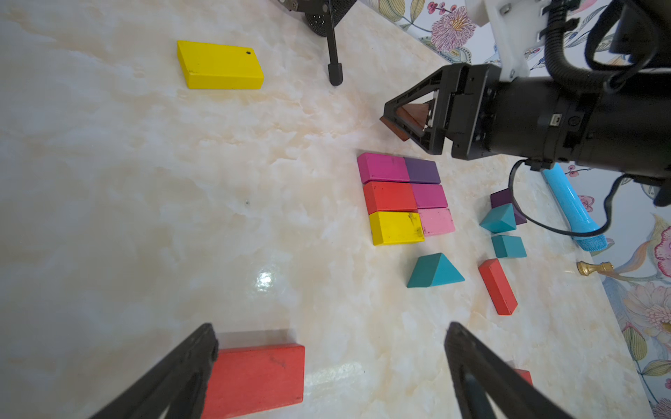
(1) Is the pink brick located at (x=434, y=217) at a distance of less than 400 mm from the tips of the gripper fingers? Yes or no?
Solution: Yes.
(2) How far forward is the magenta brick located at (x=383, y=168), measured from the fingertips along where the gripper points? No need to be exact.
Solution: It's 18 cm.
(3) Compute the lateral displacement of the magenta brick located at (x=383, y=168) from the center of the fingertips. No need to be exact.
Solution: About 5 cm to the right.
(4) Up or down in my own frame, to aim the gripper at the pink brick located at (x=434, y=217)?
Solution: Shift down.
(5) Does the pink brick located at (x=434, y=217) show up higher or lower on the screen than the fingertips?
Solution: The pink brick located at (x=434, y=217) is higher in the photo.
